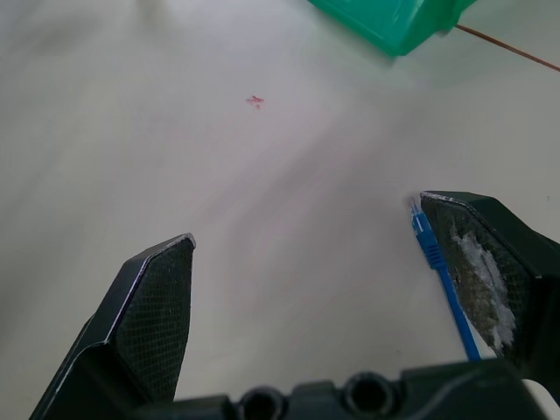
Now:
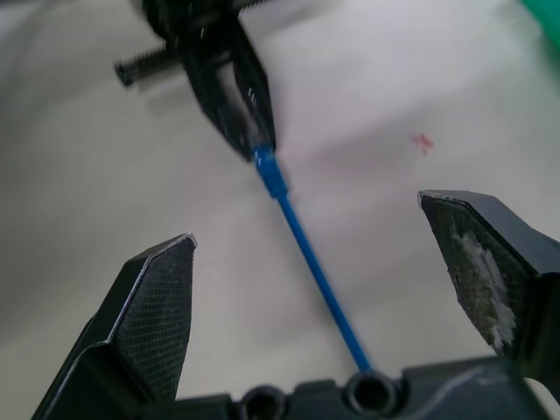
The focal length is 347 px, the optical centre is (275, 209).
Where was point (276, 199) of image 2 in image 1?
moved
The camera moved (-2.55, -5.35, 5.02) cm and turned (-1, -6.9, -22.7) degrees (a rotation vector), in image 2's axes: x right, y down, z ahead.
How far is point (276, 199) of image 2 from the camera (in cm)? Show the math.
In image 1: it moved, so can't triangulate
Depth by eye ≈ 17.7 cm
